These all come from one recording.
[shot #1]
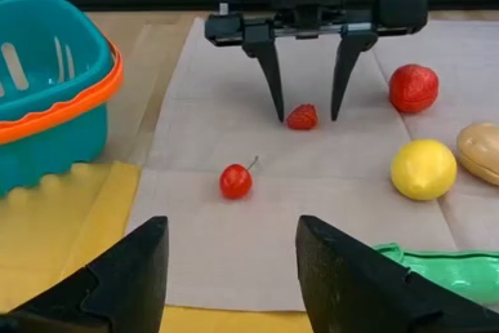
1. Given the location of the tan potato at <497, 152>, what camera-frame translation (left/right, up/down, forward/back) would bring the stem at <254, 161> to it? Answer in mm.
172 millimeters to the right, 7 millimeters up, 45 millimeters back
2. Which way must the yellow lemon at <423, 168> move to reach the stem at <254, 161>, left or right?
left
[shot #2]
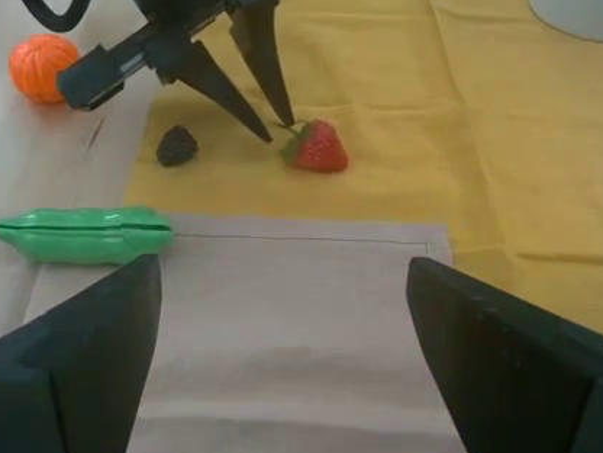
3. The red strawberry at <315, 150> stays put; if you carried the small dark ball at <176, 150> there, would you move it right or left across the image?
right
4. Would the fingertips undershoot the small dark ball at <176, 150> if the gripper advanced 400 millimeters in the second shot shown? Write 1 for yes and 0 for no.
0
